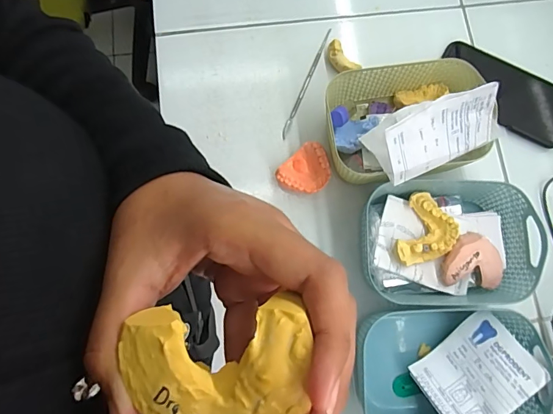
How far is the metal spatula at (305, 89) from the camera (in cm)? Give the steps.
Endpoints: (330, 29), (282, 139)
Physical size ~ 14.7 cm
Size in pixels = sqrt((330 - 282)**2 + (139 - 29)**2) = 120 px
Focal length ~ 410 px
Depth = focal length * physical size / size in pixels = 410 * 14.7 / 120 = 50.2 cm
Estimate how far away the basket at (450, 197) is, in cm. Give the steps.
Endpoints: (362, 243), (547, 243)
Physical size ~ 19.4 cm
Size in pixels = 547 - 362 = 185 px
Depth = focal length * physical size / size in pixels = 410 * 19.4 / 185 = 43.0 cm
